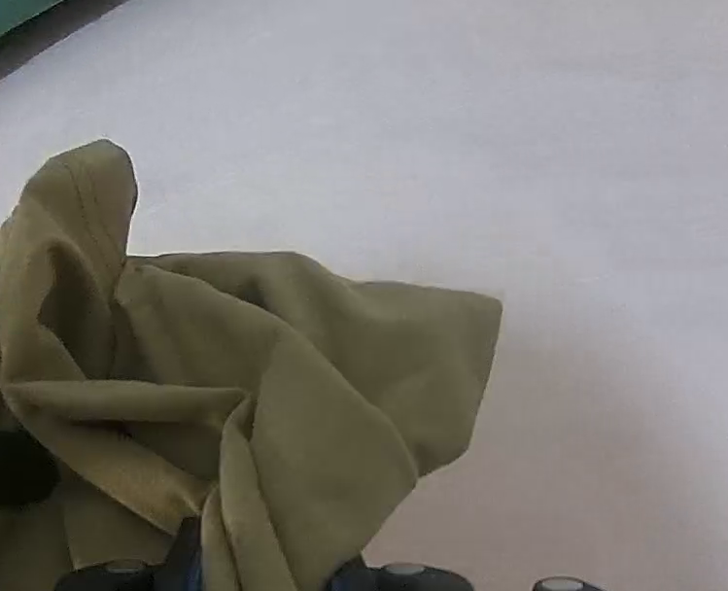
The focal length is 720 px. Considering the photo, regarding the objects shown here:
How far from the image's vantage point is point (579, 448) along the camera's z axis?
0.30 metres

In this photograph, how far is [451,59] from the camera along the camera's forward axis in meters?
0.45

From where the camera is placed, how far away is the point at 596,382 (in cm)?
31.7

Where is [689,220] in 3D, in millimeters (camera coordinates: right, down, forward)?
(170, -43, 352)

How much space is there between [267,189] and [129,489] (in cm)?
29.5

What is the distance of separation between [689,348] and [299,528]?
25.4cm

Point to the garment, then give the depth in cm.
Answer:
[215,374], 14.7 cm

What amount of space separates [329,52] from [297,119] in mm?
66

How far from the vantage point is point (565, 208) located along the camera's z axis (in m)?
0.37

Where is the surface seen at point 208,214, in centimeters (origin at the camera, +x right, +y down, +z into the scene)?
(-8.8, -4.8, 40.9)

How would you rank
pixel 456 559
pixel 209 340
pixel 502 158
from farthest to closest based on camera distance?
pixel 502 158 → pixel 456 559 → pixel 209 340

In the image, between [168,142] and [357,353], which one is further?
[168,142]

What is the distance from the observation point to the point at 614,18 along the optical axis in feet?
1.47

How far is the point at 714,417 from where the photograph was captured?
297 millimetres

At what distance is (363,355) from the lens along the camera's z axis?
0.16 meters

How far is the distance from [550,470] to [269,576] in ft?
0.69

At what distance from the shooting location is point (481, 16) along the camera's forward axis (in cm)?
46.9

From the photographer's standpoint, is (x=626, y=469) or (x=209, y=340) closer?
(x=209, y=340)
